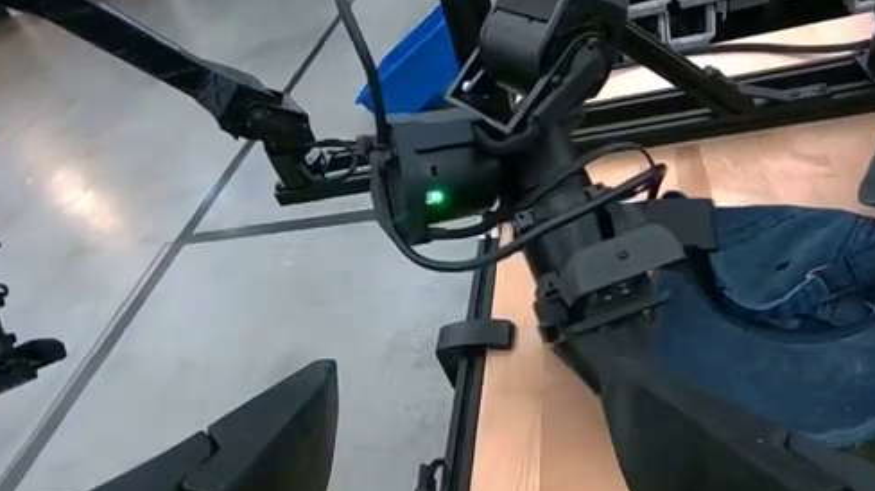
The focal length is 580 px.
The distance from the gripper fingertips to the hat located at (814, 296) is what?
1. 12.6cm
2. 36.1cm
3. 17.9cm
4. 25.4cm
2. 36.1cm
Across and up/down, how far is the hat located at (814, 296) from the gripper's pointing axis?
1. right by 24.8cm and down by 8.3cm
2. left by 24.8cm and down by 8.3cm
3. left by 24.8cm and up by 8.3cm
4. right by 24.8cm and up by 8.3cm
1. right by 24.8cm and down by 8.3cm
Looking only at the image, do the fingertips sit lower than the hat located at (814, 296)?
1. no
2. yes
2. yes
